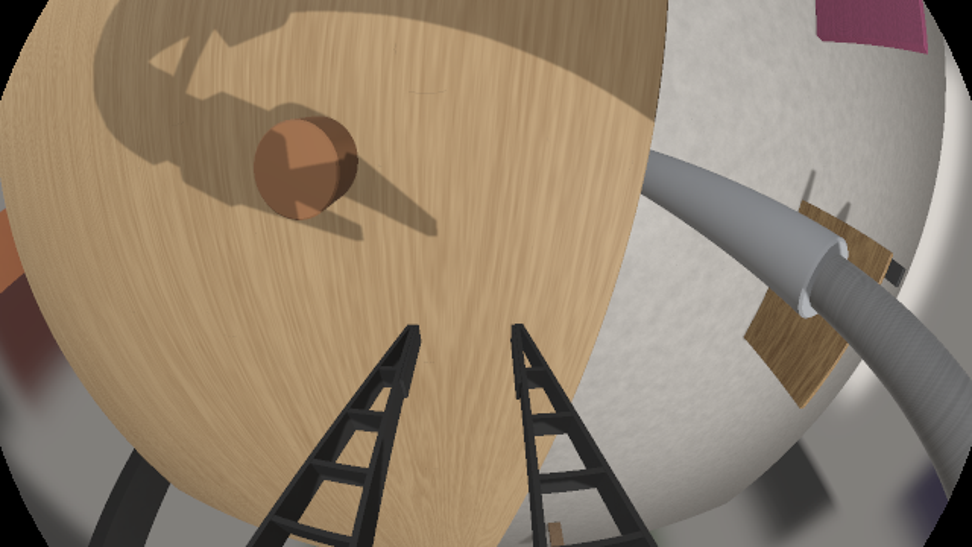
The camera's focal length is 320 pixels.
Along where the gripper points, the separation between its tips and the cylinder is 2.9 cm.
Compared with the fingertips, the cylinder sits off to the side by 7.5 cm to the left.
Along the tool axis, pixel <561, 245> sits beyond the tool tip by 6.3 cm.
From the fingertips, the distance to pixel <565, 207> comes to 8.9 cm.
